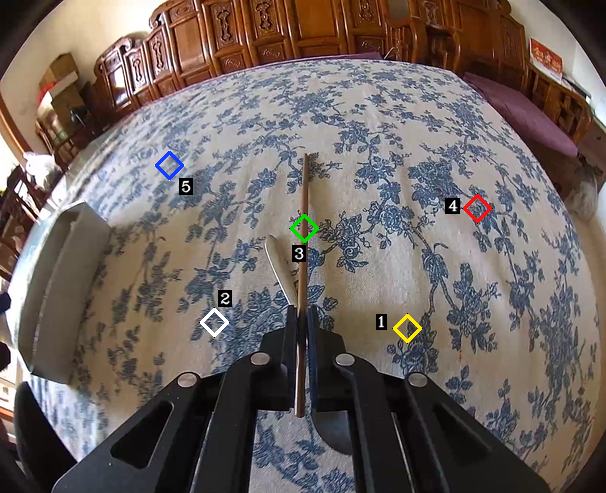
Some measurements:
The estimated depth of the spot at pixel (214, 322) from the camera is fourteen centimetres.
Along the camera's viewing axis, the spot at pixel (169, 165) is twenty-six centimetres out.
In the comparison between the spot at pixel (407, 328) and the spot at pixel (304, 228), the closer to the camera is the spot at pixel (407, 328).
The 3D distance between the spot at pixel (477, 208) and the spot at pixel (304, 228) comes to fourteen centimetres.
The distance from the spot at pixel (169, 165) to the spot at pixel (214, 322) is twenty-three centimetres.
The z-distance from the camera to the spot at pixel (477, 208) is fifteen centimetres.
